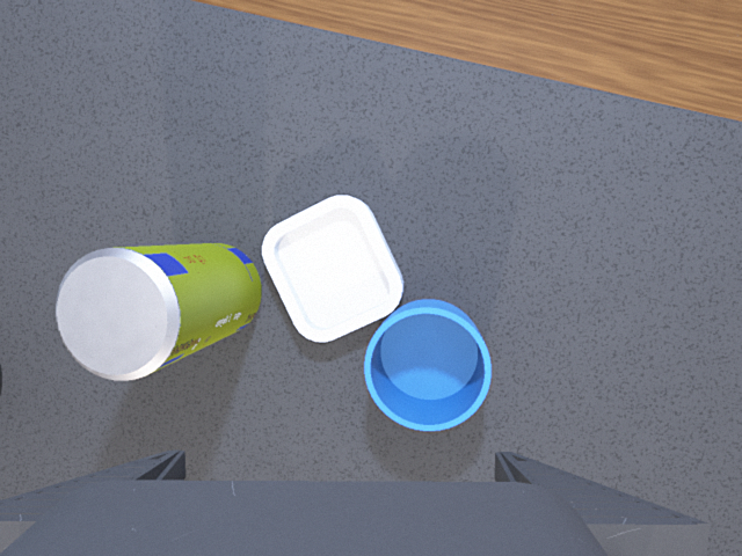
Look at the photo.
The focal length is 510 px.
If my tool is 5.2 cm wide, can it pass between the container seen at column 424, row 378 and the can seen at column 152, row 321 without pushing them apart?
Yes.
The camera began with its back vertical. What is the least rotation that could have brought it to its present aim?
Roughly 81 degrees.
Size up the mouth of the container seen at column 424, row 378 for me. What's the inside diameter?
Roughly 6.8 cm.
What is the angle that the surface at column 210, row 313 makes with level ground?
Roughly 90 degrees.
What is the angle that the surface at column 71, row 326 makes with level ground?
Roughly 0 degrees.
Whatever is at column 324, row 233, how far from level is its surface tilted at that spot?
Roughly 0 degrees.
